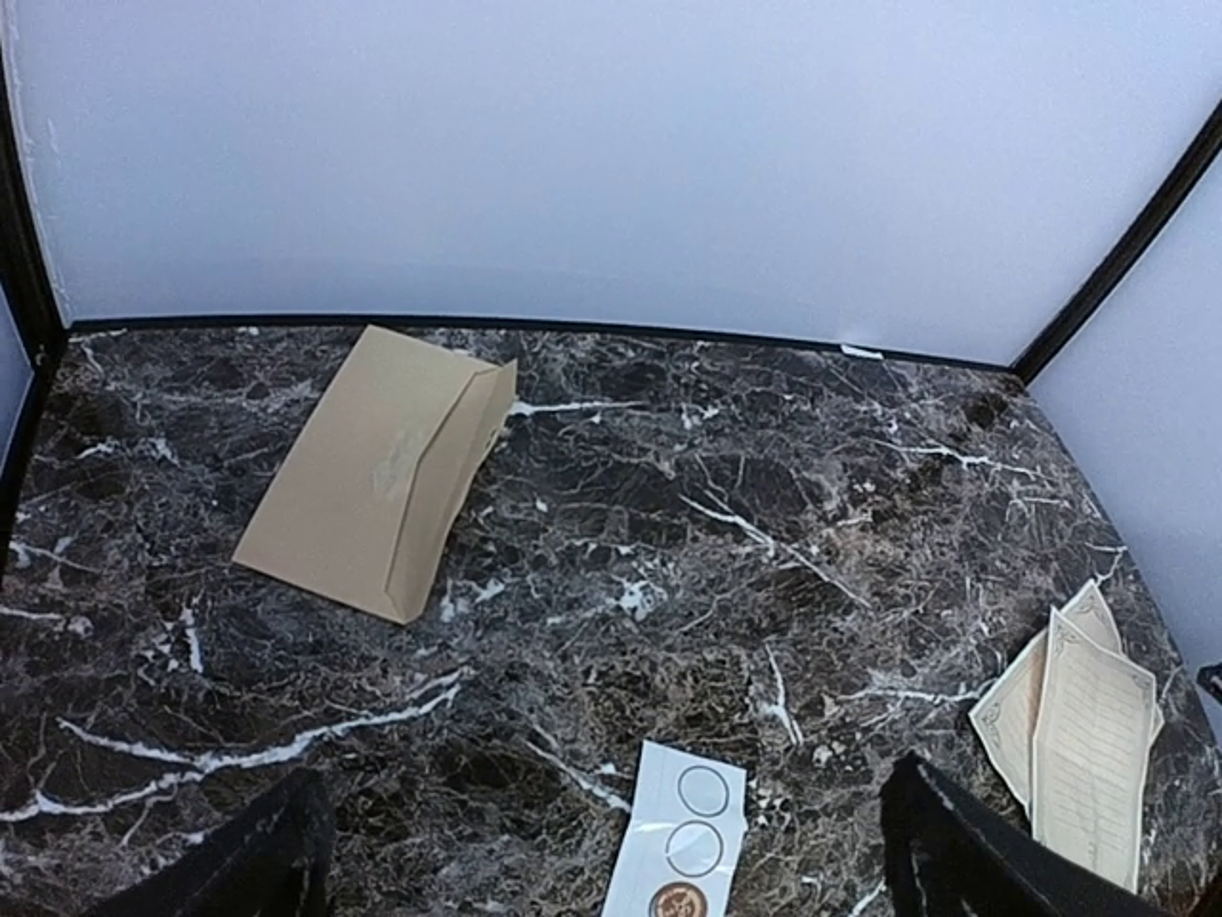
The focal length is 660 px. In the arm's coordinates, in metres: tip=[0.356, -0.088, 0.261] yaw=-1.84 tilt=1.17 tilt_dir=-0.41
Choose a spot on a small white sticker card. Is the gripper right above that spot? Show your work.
Small white sticker card: pixel (678, 841)
Spot straight below the gripper: (452, 892)
Error right in the image: about 0.117 m
Error up in the image: about 0.031 m
Image right, in the arm's axes = (cos(yaw), sin(yaw)) = (cos(-1.84), sin(-1.84)) = (-0.266, -0.964)
Image up, in the arm's axes = (-sin(yaw), cos(yaw)) = (0.964, -0.266)
Move = error right * image right + error up * image up = 0.117 * (-0.266, -0.964) + 0.031 * (0.964, -0.266) = (-0.001, -0.121) m
Target = tip + move = (0.356, -0.088) + (-0.001, -0.121) = (0.355, -0.209) m
Length of the move = sqrt((-0.001)^2 + (-0.121)^2) = 0.121 m
Lined up (within 0.02 m)? 0.121 >= 0.02, so no
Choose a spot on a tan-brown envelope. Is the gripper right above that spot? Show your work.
Tan-brown envelope: pixel (373, 476)
Spot straight below the gripper: (452, 892)
Error right in the image: about -0.077 m
Error up in the image: about 0.236 m
Image right, in the arm's axes = (cos(yaw), sin(yaw)) = (cos(-1.84), sin(-1.84)) = (-0.266, -0.964)
Image up, in the arm's axes = (-sin(yaw), cos(yaw)) = (0.964, -0.266)
Move = error right * image right + error up * image up = -0.077 * (-0.266, -0.964) + 0.236 * (0.964, -0.266) = (0.248, 0.011) m
Target = tip + move = (0.356, -0.088) + (0.248, 0.011) = (0.604, -0.077) m
Length of the move = sqrt(0.248^2 + 0.011^2) = 0.248 m
Lined up (within 0.02 m)? 0.248 >= 0.02, so no
